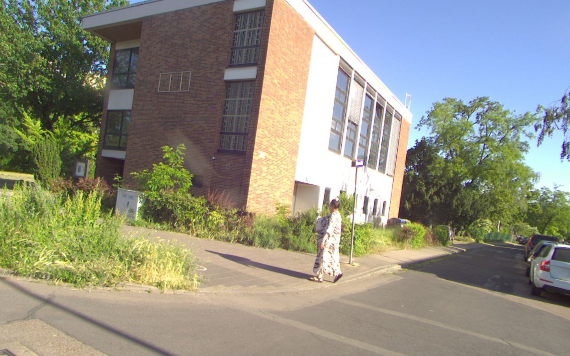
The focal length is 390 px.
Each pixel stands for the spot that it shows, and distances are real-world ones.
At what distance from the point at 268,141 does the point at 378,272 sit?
8.00 metres

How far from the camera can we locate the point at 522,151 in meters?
53.4

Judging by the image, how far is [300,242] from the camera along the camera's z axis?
38.3 feet

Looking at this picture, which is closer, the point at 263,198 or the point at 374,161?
the point at 263,198

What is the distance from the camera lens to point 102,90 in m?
27.4

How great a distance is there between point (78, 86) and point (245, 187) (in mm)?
15460

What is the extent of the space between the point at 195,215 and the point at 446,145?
3974 cm

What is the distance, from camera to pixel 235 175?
16.3 metres

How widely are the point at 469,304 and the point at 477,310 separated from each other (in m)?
0.36

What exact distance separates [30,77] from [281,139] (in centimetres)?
1709

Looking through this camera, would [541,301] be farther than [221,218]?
No

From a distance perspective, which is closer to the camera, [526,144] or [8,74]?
[8,74]

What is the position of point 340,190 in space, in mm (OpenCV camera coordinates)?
(3412, 726, 23936)

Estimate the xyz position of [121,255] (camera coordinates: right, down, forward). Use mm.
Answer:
(-2670, 1208, 6215)

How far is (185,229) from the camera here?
12.0 metres

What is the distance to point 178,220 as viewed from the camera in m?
12.0

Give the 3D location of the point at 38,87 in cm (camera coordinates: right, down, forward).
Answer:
(-1531, -540, 2420)

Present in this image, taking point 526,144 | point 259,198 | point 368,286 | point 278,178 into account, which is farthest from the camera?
point 526,144

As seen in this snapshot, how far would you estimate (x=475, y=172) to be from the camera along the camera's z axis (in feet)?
145

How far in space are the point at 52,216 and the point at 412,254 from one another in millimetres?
14681

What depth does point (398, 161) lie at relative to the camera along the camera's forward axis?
33141 mm

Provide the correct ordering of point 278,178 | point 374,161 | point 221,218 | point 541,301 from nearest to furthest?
point 541,301 < point 221,218 < point 278,178 < point 374,161

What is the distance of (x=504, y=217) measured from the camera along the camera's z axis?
176 ft
